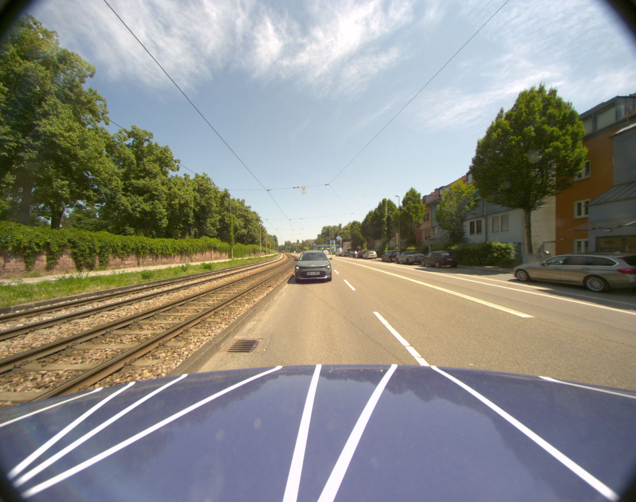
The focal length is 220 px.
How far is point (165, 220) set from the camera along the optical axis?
25155 mm

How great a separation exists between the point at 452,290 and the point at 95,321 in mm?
11292

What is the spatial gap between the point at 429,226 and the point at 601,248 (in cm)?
2360

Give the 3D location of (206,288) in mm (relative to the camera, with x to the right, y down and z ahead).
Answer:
(-5198, 1616, 10325)

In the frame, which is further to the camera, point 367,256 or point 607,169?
point 367,256

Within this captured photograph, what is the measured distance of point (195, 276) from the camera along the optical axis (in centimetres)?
1444

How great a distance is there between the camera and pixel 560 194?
17.0 meters

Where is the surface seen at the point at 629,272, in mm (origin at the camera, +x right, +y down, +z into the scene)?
(10667, 663, 7689)

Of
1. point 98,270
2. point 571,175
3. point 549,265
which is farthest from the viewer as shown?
point 98,270

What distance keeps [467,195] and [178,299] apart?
26.2 meters

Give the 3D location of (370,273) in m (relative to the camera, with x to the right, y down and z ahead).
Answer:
(3.41, 1.37, 14.97)

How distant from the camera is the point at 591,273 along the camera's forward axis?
28.2ft

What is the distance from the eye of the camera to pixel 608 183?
14.2 metres

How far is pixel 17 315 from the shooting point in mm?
5868

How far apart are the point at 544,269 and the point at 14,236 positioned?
85.2ft

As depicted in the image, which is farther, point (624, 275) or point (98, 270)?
point (98, 270)

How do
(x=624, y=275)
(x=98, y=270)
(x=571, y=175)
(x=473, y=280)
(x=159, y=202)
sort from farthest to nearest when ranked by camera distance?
(x=159, y=202), (x=98, y=270), (x=571, y=175), (x=473, y=280), (x=624, y=275)

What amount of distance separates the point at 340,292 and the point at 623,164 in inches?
710

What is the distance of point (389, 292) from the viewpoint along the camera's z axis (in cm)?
848

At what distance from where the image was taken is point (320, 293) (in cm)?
890

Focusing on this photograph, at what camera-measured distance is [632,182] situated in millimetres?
12341

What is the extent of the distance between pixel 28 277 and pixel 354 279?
17.7m

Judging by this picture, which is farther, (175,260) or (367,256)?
(367,256)
